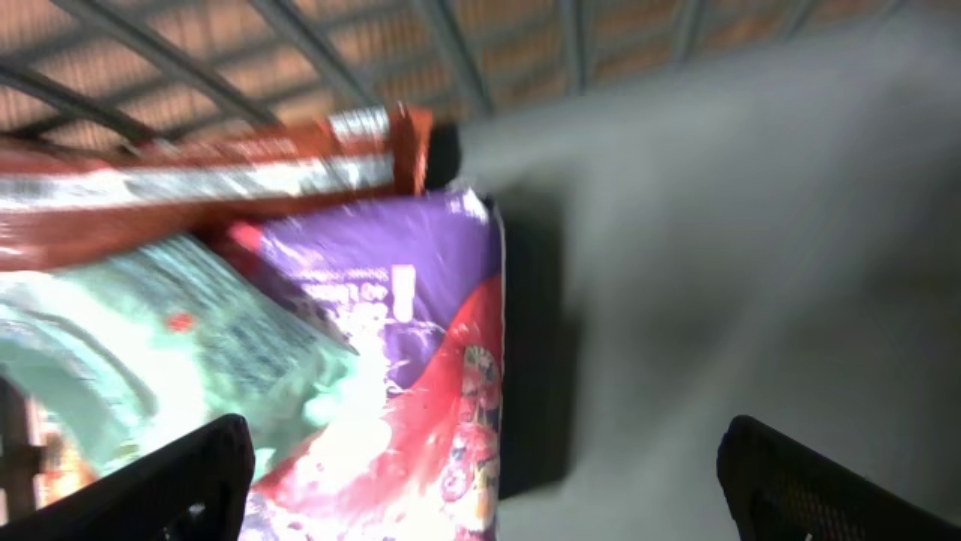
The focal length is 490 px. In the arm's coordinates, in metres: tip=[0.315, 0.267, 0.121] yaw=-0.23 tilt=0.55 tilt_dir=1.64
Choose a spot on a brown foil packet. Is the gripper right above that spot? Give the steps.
Brown foil packet: pixel (92, 205)
Where the gripper would land: (525, 372)
Gap right in the image ≈ -0.119 m
Gap up in the image ≈ 0.054 m
Image right, in the arm's axes = (cos(yaw), sin(yaw)) = (cos(-0.23), sin(-0.23)) = (0.974, -0.228)
Image up, in the arm's axes = (-sin(yaw), cos(yaw)) = (0.228, 0.974)
Move = gap right · image right + gap up · image up = -0.119 · (0.974, -0.228) + 0.054 · (0.228, 0.974) = (-0.104, 0.080) m
New position = tip + move = (0.315, 0.267) + (-0.104, 0.080) = (0.211, 0.347) m
Length of the move = √((-0.104)² + 0.080²) = 0.131 m
Lined up (within 0.02 m)? 0.131 ≥ 0.02, so no
